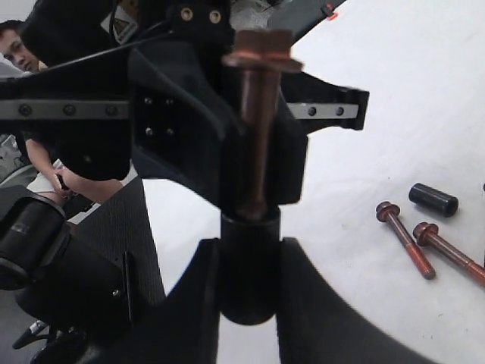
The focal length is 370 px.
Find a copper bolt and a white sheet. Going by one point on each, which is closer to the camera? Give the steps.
Copper bolt: pixel (388, 211), depth ~ 32.2 cm
White sheet: pixel (414, 52), depth ~ 47.3 cm
Comparison: 32.2 < 47.3
Closer: copper bolt
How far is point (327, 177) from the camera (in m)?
0.409
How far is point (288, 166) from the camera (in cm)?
9.9
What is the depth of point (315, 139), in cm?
46.9
